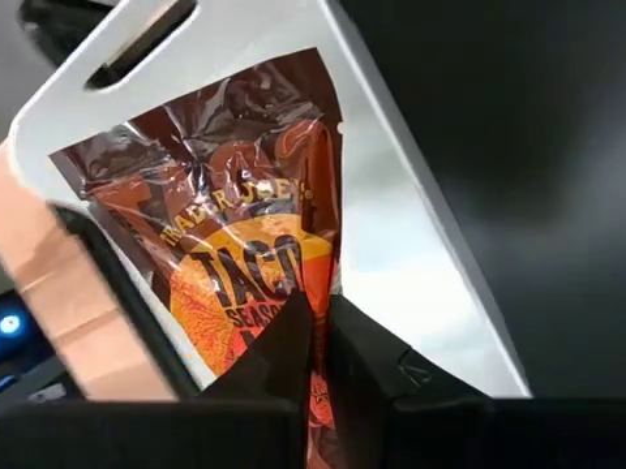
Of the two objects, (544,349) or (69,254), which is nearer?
(544,349)

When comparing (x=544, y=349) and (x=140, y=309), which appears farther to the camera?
(x=140, y=309)

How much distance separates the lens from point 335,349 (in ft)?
0.279

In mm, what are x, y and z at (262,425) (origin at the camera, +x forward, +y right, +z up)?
(34, -4, -16)

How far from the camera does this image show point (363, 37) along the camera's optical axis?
189 mm

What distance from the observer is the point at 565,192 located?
0.184 m

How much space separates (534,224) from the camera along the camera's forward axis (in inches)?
7.55

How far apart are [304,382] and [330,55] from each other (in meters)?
0.167

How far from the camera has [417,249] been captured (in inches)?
8.28

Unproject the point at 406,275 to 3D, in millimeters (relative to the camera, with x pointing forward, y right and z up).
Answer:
(216, 46, -21)

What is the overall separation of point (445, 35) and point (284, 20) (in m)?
0.071

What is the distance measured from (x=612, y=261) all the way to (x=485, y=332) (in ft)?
0.201

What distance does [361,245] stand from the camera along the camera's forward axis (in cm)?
21.9

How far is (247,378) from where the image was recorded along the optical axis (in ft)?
0.206

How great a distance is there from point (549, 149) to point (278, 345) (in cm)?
15.8

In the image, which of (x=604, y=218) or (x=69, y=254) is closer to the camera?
(x=604, y=218)

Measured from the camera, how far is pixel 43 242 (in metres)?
0.298
